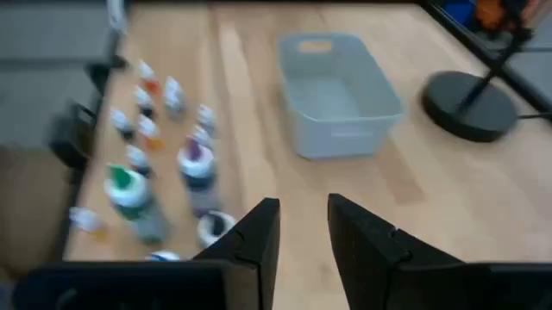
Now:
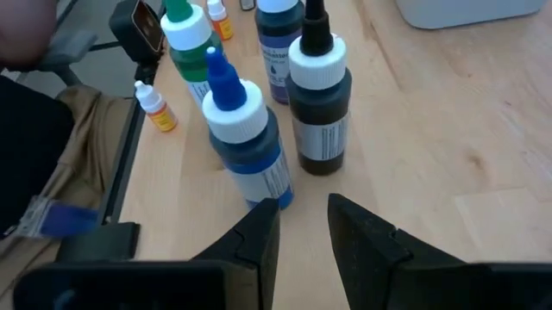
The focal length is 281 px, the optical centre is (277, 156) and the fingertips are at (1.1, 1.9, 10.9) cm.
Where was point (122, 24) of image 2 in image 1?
[61, 141]
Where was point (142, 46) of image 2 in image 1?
[77, 156]
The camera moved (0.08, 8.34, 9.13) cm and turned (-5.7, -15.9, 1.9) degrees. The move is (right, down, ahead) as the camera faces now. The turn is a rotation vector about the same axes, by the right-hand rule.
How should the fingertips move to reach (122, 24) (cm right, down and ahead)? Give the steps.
Same point in image 1: (61, 141)
Lens distortion: small
Corrected for the turn = (61, 141) rotated by (5.7, 15.9, -1.9) degrees = (164, 122)
Parallax in y = 122 - 24 = 98 px
Pixels from centre = 122 - 156 = -34 px
Depth = (focal length * move down - pixels from centre * move ahead) / parallax = (281 * 8.34 - (-34) * 9.13) / 98 = (2343.54 - (-310.42)) / 98 = 2653.96 / 98 = 27.1 cm
Right of the camera ≈ -15.1 cm
Down from the camera ≈ -12.9 cm
From the fingertips = (right, down, depth) - fingertips = (-15.1, -12.9, 27.1) - (1.1, 1.9, 10.9) = (-16.2, -14.8, 16.2) cm
Would the fingertips close on that exact spot? no
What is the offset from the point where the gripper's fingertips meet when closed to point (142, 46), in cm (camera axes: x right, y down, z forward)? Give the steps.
Same point in image 1: (77, 156)
Lens distortion: small
Corrected for the turn = (77, 156) rotated by (5.7, 15.9, -1.9) degrees = (176, 134)
Parallax in y = 134 - 46 = 88 px
Pixels from centre = 134 - 156 = -22 px
Depth = (focal length * move down - pixels from centre * move ahead) / parallax = (281 * 8.34 - (-22) * 9.13) / 88 = (2343.54 - (-200.86)) / 88 = 2544.4 / 88 = 28.9 cm
Right of the camera = (x - centre x) * depth / focal length = (142 - 277) * 28.9 / 281 = -13.9 cm
Down from the camera = (y - centre y) * depth / focal length = (46 - 156) * 28.9 / 281 = -11.3 cm
From the fingertips = (right, down, depth) - fingertips = (-13.9, -11.3, 28.9) - (1.1, 1.9, 10.9) = (-15.0, -13.2, 18.0) cm
Would the fingertips close on that exact spot? no
